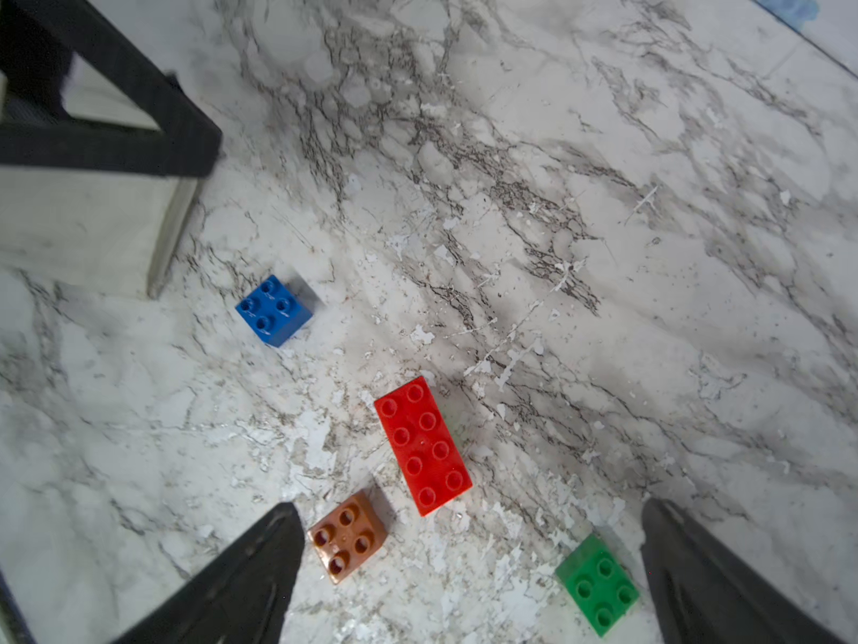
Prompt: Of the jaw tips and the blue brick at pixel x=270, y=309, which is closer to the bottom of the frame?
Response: The jaw tips.

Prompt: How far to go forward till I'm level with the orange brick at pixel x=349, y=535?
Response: Approximately 6.8 cm.

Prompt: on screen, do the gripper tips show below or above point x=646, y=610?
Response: Above.

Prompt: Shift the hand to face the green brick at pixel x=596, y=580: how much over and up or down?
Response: Right by 7.2 cm / down by 12.3 cm.

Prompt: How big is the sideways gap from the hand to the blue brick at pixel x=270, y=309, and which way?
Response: Left by 12.7 cm.

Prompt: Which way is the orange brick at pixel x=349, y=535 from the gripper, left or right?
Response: Left.

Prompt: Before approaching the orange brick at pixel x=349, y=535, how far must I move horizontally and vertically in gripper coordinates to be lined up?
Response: Left by 6.6 cm / down by 10.4 cm.

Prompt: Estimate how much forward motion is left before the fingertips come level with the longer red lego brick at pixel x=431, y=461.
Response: Approximately 8.0 cm.

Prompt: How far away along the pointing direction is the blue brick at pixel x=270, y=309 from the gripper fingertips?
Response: Approximately 14.8 cm.

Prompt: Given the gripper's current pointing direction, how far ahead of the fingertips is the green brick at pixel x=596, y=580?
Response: Approximately 5.8 cm.

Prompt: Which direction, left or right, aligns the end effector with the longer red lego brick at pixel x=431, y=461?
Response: Left.

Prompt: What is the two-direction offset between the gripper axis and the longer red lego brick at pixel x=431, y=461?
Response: Left by 1.9 cm / down by 6.4 cm.

